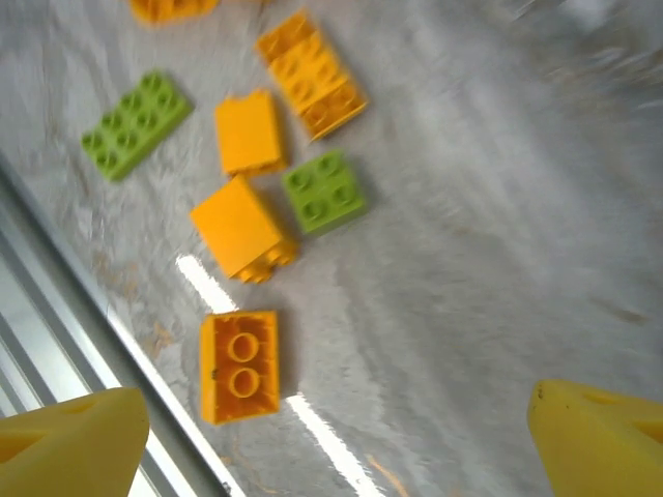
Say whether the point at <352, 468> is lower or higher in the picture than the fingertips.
lower
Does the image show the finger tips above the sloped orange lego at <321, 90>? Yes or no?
no
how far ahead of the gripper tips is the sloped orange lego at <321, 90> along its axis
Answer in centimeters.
approx. 14.4 centimeters
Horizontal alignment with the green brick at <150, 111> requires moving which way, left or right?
left
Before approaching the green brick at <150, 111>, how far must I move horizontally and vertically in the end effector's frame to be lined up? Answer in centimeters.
10.4 centimeters to the left; 4.5 centimeters up
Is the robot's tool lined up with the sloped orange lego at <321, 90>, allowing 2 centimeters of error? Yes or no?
no
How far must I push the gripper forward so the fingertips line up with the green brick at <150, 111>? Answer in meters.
approx. 0.171 meters
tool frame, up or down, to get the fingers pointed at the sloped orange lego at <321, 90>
up
